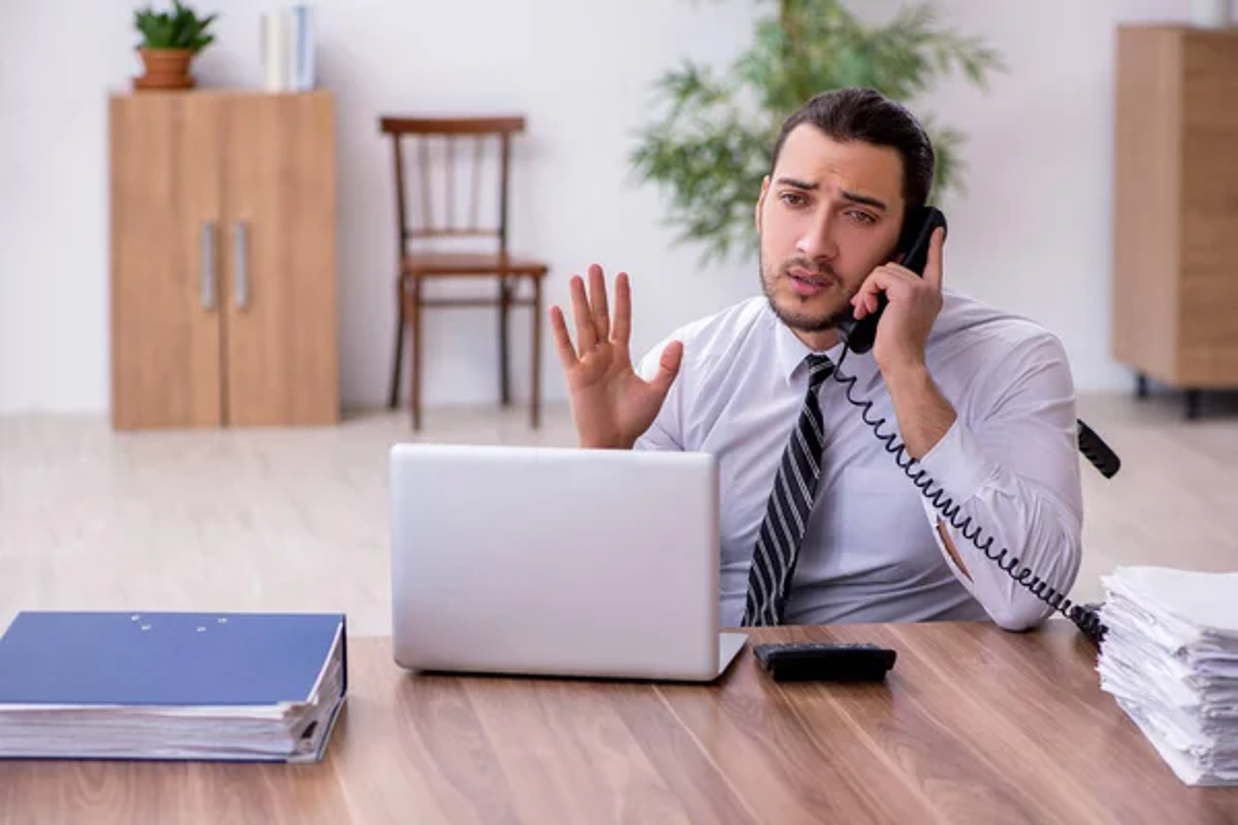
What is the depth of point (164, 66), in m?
6.352
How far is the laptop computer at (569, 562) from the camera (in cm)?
192.0
